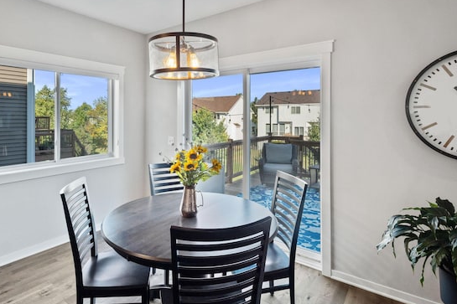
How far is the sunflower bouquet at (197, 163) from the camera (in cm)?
193.3
